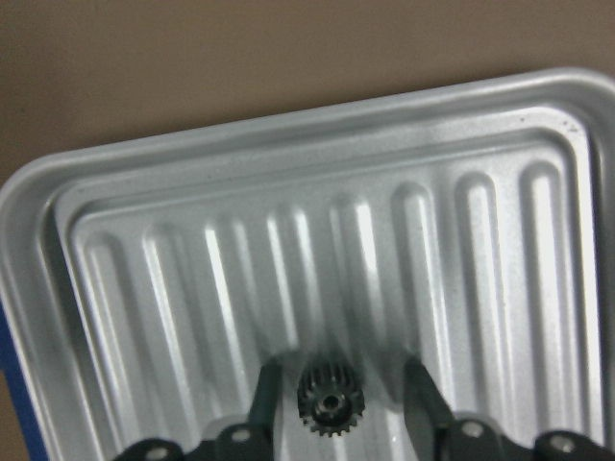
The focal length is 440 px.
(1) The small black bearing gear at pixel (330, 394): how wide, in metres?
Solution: about 0.021m
